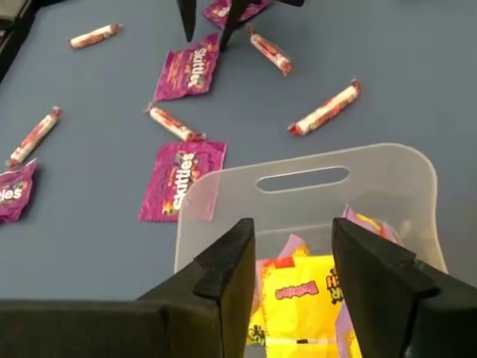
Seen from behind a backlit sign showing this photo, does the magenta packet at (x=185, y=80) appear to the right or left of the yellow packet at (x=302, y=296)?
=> right
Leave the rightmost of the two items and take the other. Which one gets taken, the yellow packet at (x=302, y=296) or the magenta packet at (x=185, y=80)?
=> the magenta packet
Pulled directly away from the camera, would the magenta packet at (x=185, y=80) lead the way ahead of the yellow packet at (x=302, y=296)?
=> yes
